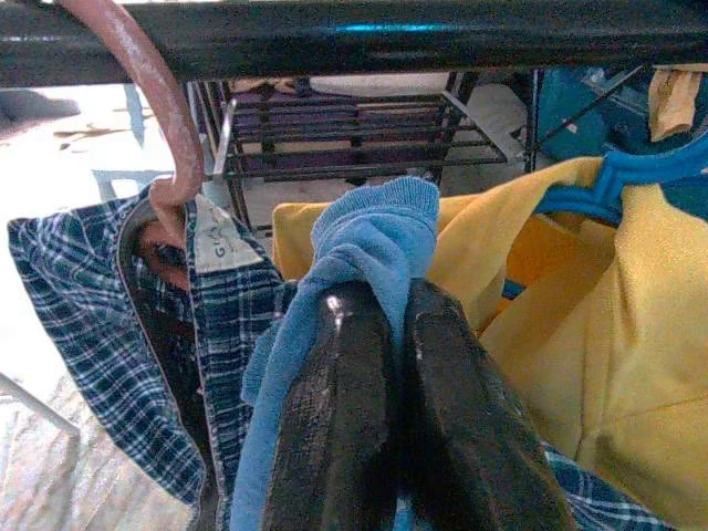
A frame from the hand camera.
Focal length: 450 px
Question: What distance is there between the surface at (480,264) and the surface at (589,436), in centimetres?
Answer: 8.0 cm

Question: The surface at (68,472) or the surface at (673,294), farther from camera?
Answer: the surface at (68,472)

Question: Estimate how far from the lens the surface at (492,146) is. Use centimetres.
Answer: 83.7 cm

